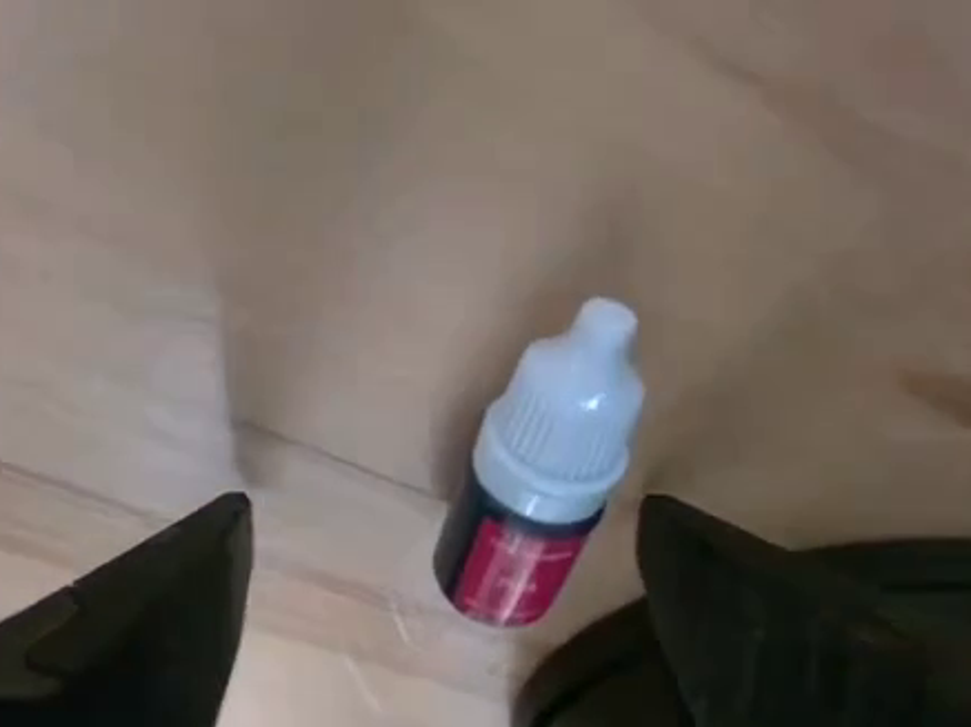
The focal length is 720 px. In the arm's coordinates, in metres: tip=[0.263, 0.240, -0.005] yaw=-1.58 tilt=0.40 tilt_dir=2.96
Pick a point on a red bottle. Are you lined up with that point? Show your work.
Red bottle: at (541, 494)
Going straight down, the gripper lands at: (460, 516)
Error right in the image ≈ 0.008 m
Error up in the image ≈ 0.025 m
Image right, in the arm's axes = (cos(yaw), sin(yaw)) = (cos(-1.58), sin(-1.58)) = (-0.009, -1.000)
Image up, in the arm's axes = (-sin(yaw), cos(yaw)) = (1.000, -0.009)
Move = error right × image right + error up × image up = 0.008 × (-0.009, -1.000) + 0.025 × (1.000, -0.009) = (0.025, -0.008) m
Goal = tip + move = (0.263, 0.240) + (0.025, -0.008) = (0.288, 0.232) m
Distance to move = √(0.025² + (-0.008)²) = 0.026 m
Lined up (within 0.02 m)? 0.026 ≥ 0.02, so no
